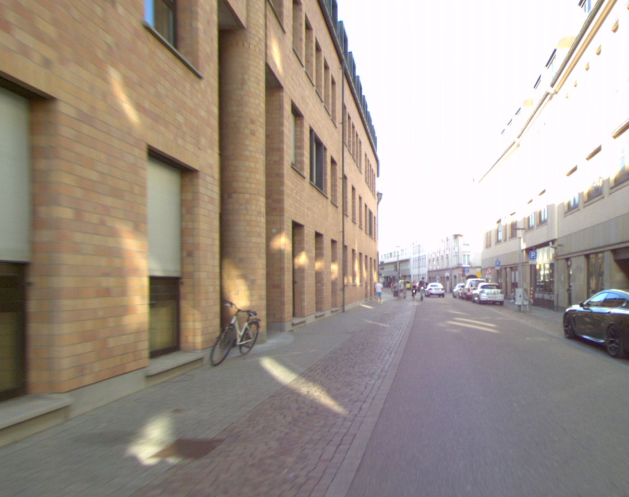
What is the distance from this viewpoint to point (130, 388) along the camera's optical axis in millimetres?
6564

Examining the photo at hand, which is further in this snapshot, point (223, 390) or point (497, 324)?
point (497, 324)

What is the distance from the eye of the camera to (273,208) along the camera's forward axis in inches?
539

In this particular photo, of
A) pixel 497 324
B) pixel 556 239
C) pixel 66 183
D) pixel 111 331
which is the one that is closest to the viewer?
pixel 66 183

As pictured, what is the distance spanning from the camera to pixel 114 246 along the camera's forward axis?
6.45 metres

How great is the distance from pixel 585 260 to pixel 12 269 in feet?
62.1

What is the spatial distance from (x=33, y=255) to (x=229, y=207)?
5.65 metres

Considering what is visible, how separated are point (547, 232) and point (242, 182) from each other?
19344 millimetres

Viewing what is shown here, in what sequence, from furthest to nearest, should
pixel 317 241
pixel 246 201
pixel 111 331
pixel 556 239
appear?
pixel 556 239
pixel 317 241
pixel 246 201
pixel 111 331

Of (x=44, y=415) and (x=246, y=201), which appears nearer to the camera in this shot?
(x=44, y=415)

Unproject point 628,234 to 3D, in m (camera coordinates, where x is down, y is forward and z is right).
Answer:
(-0.57, 12.79, 10.60)

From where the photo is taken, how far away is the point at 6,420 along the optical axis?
206 inches

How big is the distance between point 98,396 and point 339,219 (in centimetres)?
1665

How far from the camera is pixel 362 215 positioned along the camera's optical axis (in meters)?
30.5

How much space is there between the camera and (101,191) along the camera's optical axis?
6288 millimetres

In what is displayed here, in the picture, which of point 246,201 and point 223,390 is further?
point 246,201

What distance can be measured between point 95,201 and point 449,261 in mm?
60481

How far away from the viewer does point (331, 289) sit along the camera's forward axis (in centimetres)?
1976

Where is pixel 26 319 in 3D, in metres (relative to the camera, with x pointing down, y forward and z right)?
(0.78, 5.52, -2.87)

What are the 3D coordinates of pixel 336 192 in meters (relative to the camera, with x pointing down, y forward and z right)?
(-2.67, 21.73, 1.27)

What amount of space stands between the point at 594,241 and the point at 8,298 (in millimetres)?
17921

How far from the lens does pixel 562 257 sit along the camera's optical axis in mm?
20377

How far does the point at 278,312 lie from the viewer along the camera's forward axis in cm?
1345
